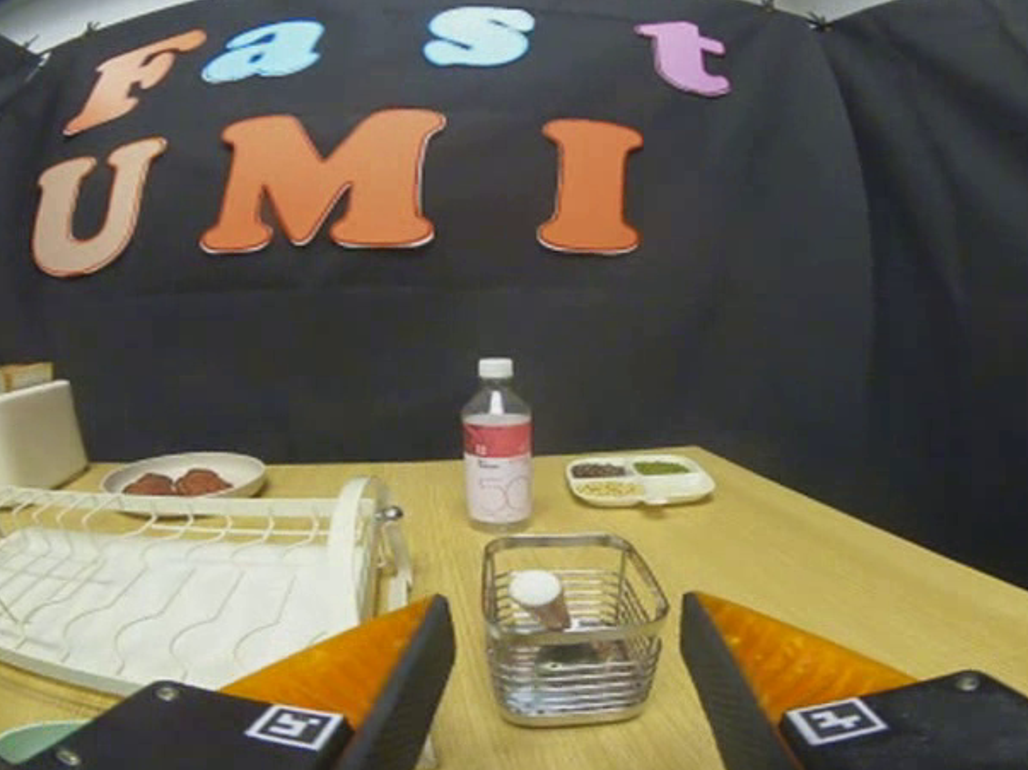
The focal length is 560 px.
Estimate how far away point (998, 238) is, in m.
0.573
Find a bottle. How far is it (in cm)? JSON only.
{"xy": [501, 417], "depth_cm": 47.4}
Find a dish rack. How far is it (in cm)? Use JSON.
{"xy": [120, 591], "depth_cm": 28.8}
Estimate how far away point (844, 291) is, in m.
0.831
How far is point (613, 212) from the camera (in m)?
0.775
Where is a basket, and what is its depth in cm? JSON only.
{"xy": [569, 673], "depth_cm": 22.4}
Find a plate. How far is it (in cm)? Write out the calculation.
Location: (651, 485)
Opposite edges: (567, 479), (712, 479)
Apparent size = 712 - 567 = 145 px
Real size: about 16.6 cm
Distance from the camera = focal length * real size / apparent size = 560 * 16.6 / 145 = 64.1 cm
